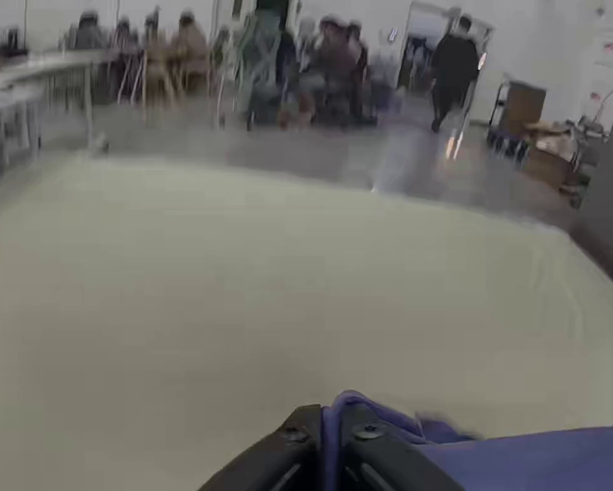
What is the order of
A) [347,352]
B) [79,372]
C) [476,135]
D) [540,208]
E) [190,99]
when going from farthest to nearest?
1. [476,135]
2. [190,99]
3. [540,208]
4. [347,352]
5. [79,372]

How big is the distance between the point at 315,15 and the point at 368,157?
4.019 metres

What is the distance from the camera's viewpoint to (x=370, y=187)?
266.8 cm

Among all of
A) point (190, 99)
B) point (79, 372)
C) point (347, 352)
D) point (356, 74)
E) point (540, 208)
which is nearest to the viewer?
point (79, 372)

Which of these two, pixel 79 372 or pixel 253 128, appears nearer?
pixel 79 372

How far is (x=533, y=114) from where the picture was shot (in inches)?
171.94

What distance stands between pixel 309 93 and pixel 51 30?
20.258 ft

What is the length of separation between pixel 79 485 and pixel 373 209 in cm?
91.9

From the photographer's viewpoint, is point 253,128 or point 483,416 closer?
point 483,416

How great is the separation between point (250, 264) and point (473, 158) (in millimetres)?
4313

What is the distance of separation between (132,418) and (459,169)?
3.870 meters

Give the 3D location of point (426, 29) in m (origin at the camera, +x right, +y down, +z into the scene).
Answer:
(2.178, -4.042, 5.634)

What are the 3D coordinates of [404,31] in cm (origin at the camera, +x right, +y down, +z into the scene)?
(175.7, -396.7, 568.1)

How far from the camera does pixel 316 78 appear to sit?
11.973 ft

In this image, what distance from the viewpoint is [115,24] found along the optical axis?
17.753 feet

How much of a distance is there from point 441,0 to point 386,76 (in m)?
1.882

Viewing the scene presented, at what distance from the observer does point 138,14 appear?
536.6 cm

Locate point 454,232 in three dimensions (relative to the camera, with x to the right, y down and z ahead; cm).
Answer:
(41.3, -3.6, 94.2)

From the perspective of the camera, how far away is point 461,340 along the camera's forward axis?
1.890 ft

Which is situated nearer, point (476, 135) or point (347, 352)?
point (347, 352)

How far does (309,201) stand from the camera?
3.212 ft

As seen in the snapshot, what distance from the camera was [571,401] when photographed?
1.513ft

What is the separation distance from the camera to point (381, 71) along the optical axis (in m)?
5.903
